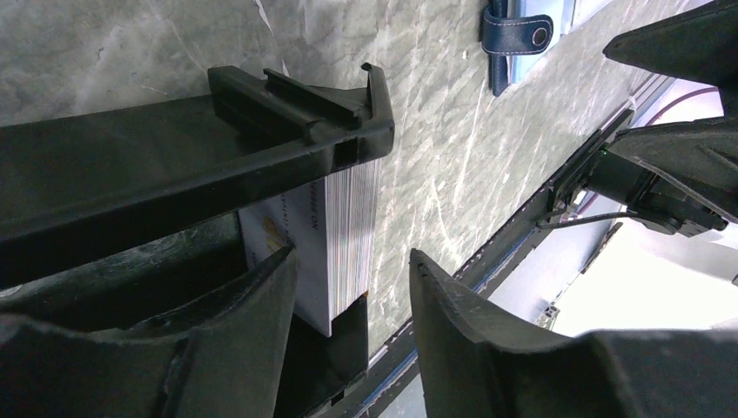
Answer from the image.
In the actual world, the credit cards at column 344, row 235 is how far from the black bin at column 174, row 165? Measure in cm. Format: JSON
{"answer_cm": 7.1}
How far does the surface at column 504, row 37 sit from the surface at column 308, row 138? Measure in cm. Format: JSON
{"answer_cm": 18.4}
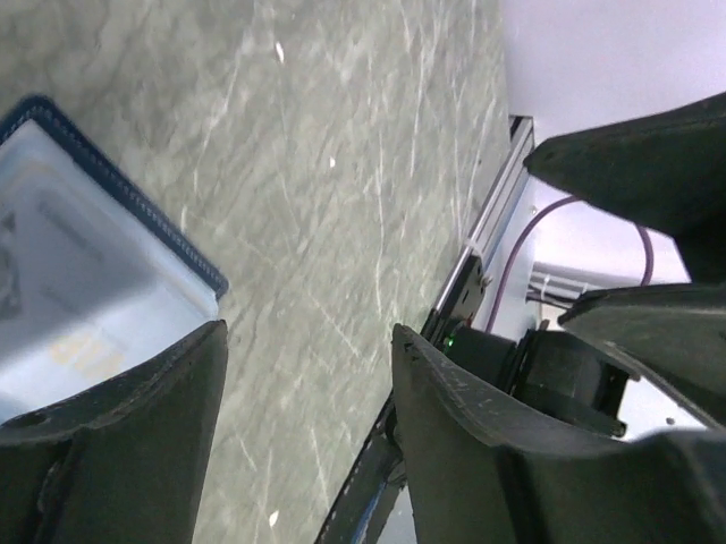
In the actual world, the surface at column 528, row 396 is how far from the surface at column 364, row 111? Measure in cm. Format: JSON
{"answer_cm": 25.3}
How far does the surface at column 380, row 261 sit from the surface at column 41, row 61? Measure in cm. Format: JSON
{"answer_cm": 23.9}
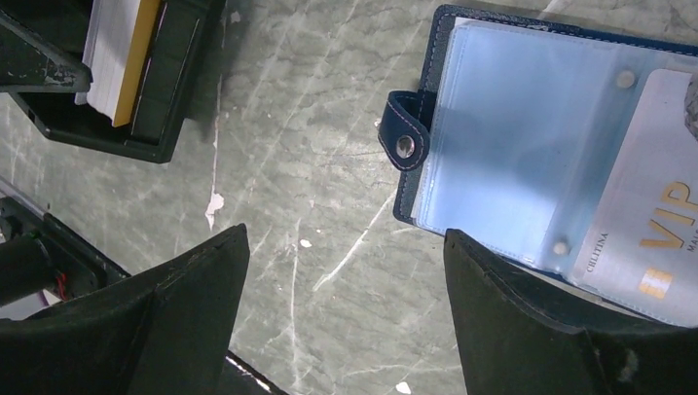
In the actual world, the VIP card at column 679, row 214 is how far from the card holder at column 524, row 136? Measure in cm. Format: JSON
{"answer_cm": 6.0}
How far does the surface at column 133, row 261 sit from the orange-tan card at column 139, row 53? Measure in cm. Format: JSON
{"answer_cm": 23.6}
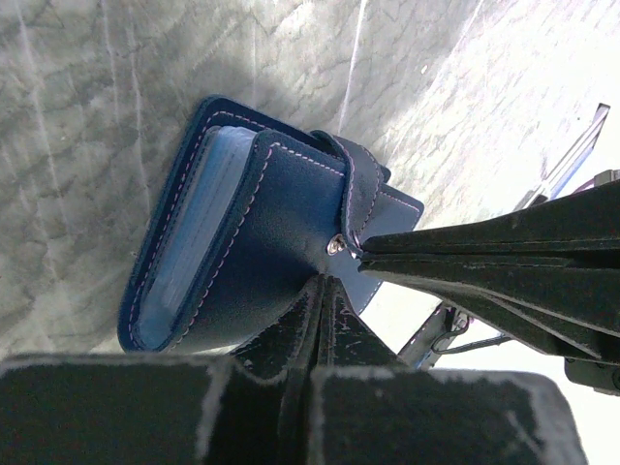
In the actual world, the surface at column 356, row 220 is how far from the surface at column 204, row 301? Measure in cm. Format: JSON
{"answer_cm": 5.7}
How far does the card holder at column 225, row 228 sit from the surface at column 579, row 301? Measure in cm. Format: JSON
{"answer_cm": 8.8}
